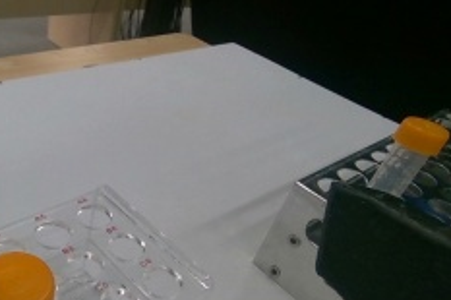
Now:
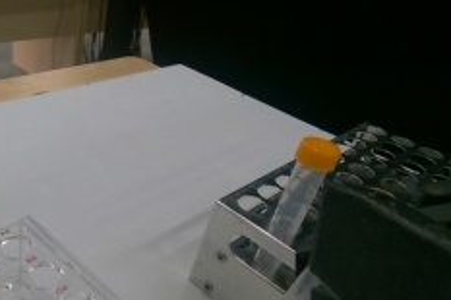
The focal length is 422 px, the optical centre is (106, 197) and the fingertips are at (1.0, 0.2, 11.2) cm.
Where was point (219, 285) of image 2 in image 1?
[288, 270]
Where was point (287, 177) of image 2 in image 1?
[369, 160]
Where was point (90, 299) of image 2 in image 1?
[174, 273]
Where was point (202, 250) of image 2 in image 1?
[272, 233]
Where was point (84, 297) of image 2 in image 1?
[168, 271]
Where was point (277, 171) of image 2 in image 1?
[357, 154]
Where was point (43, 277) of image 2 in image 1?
[124, 249]
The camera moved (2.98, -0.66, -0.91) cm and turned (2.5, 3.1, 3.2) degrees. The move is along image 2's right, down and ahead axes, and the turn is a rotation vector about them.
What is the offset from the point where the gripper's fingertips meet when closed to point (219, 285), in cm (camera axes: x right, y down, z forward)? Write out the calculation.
Match in image 1: (288, 270)
Lens distortion: small
With the camera's turn undone = (288, 270) rotated by (-2.5, -3.1, -3.2) degrees = (267, 278)
Shift in x = 267 - 219 = 48 px
Pixels from centre = 267 - 106 = 161 px
Depth = (focal length * move right - pixels from centre * move ahead) / shift = (422 * 2.98 - 161 * (-0.91)) / 48 = (1257.56 - (-146.51)) / 48 = 1404.07 / 48 = 29.3 cm
Right of the camera = (x - centre x) * depth / focal length = (219 - 106) * 29.3 / 422 = 7.8 cm
Down from the camera = (y - centre y) * depth / focal length = (285 - 197) * 29.3 / 422 = 6.1 cm
From the fingertips = (right, down, depth) - fingertips = (7.8, 6.1, 29.3) - (1.0, 0.2, 11.2) = (6.8, 5.9, 18.1) cm
Would the fingertips close on that exact spot? no
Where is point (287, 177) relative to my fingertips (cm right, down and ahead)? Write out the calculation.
Match in image 1: (369, 160)
Lens distortion: small
With the camera's turn undone = (369, 160) rotated by (-2.5, -3.1, -3.2) degrees = (336, 166)
Shift in x = 336 - 287 = 49 px
Pixels from centre = 336 - 106 = 230 px
Depth = (focal length * move right - pixels from centre * move ahead) / shift = (422 * 2.98 - 230 * (-0.91)) / 49 = (1257.56 - (-209.3)) / 49 = 1466.86 / 49 = 29.9 cm
Right of the camera: about 13.0 cm
Down from the camera: about -1.5 cm
From the fingertips = (right, down, depth) - fingertips = (13.0, -1.5, 29.9) - (1.0, 0.2, 11.2) = (12.0, -1.7, 18.7) cm
Would the fingertips close on that exact spot? no
